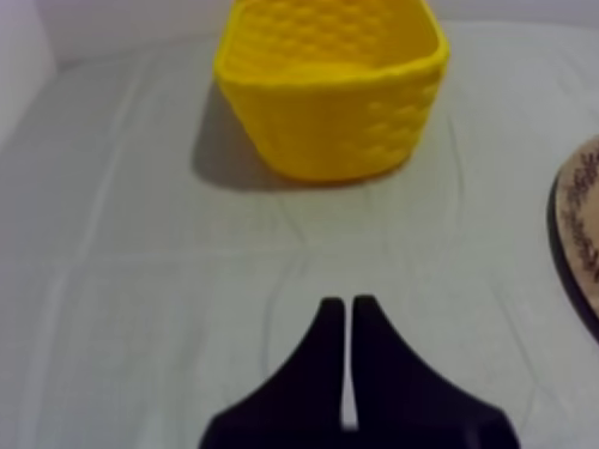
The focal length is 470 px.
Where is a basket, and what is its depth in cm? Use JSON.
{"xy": [334, 83], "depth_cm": 31.0}
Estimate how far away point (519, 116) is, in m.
0.47
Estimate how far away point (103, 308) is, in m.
0.33
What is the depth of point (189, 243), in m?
0.38
